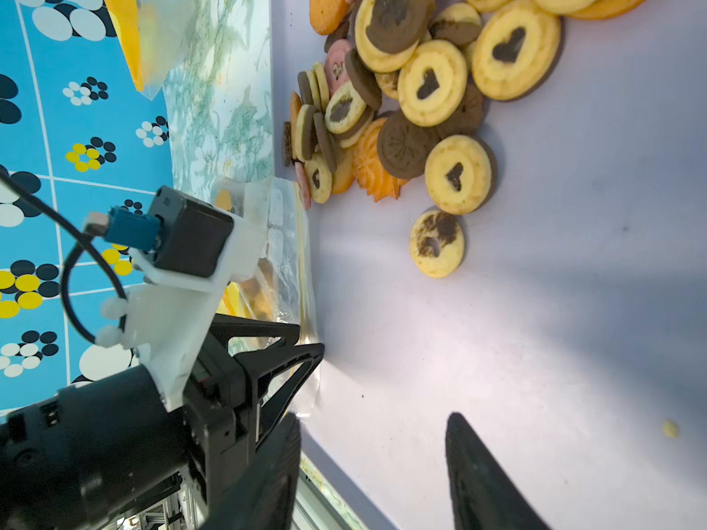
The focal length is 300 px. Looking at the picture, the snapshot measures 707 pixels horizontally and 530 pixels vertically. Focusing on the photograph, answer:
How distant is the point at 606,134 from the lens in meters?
0.096

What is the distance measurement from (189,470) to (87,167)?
2.063 ft

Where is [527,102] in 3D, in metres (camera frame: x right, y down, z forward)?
(0.067, -0.059, 0.113)

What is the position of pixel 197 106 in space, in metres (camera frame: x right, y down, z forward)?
(-0.216, -0.206, 0.421)

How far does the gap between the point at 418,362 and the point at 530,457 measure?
0.061 meters

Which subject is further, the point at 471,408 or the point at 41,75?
the point at 41,75

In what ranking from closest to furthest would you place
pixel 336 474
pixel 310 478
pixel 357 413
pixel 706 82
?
pixel 706 82, pixel 357 413, pixel 336 474, pixel 310 478

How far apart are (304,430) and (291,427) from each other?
202 millimetres

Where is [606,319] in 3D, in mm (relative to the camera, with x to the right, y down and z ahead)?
(88, 18, 101)

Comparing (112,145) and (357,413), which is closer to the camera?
(357,413)

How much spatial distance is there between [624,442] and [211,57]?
0.473 metres

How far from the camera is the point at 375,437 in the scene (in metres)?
0.196

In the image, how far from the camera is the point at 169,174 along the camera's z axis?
64.8 centimetres

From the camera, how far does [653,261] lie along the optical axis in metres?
0.091

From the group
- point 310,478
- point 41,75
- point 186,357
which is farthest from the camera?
point 41,75

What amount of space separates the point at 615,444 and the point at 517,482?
0.045m

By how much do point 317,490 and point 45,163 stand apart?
66.5 cm

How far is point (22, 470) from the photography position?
12.7cm

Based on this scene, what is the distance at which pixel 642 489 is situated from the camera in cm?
9.8

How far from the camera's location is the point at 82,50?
545 millimetres

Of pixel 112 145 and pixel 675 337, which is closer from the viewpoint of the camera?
pixel 675 337

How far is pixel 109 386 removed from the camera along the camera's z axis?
158 mm

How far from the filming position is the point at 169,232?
0.429 feet
